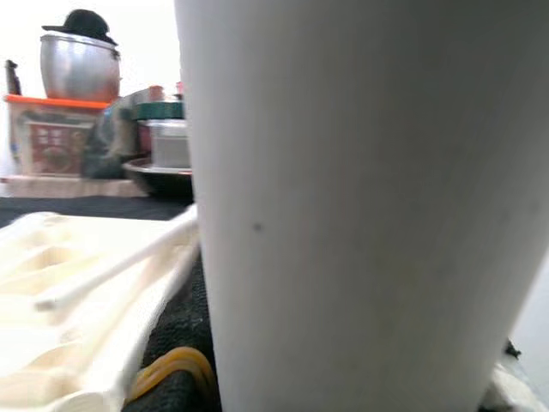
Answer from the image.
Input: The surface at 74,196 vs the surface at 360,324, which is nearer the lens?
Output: the surface at 360,324
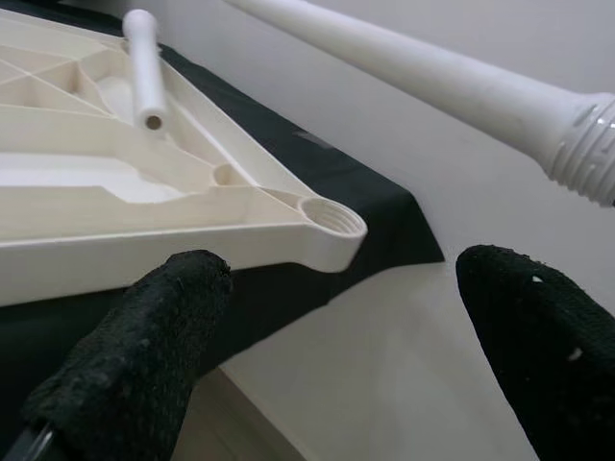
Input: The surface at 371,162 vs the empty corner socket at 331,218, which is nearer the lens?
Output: the empty corner socket at 331,218
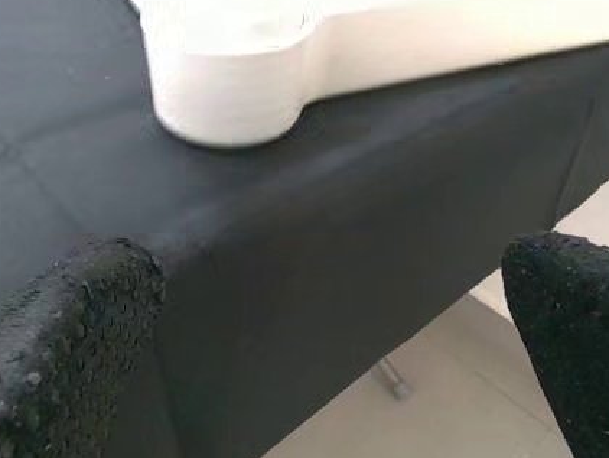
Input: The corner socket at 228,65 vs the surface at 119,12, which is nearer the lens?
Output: the corner socket at 228,65
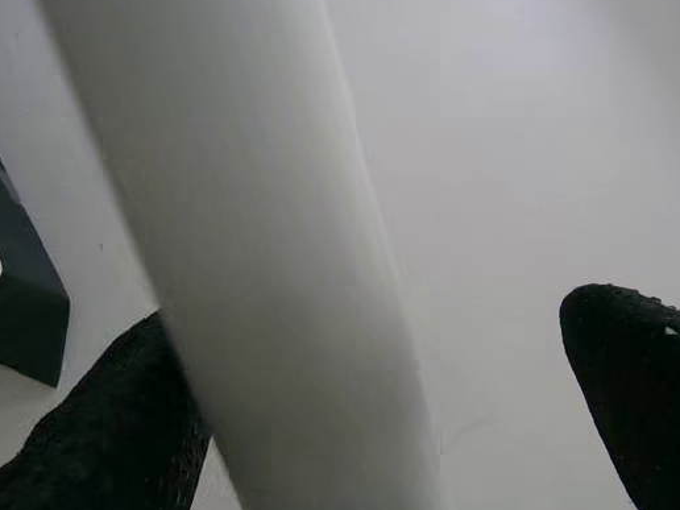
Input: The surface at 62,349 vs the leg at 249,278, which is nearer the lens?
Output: the leg at 249,278
